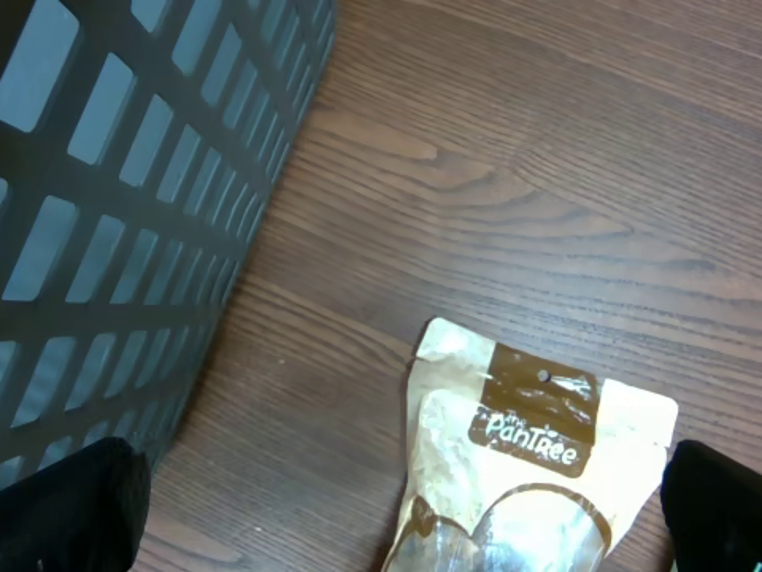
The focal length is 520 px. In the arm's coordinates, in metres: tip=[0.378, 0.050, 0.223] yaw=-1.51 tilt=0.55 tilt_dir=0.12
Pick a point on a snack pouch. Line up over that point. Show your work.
Snack pouch: at (537, 429)
Going straight down, the gripper lands at: (398, 377)
Offset right in the image ~ 0.080 m
Offset up in the image ~ -0.028 m
Image right, in the arm's axes = (cos(yaw), sin(yaw)) = (cos(-1.51), sin(-1.51)) = (0.061, -0.998)
Image up, in the arm's axes = (-sin(yaw), cos(yaw)) = (0.998, 0.061)
Move = offset right * image right + offset up * image up = 0.080 * (0.061, -0.998) + (-0.028) * (0.998, 0.061) = (-0.023, -0.082) m
Goal = tip + move = (0.378, 0.050) + (-0.023, -0.082) = (0.355, -0.032) m
Distance to move = sqrt((-0.023)**2 + (-0.082)**2) = 0.085 m
Lined up before the move (within 0.02 m)? 0.085 >= 0.02, so no
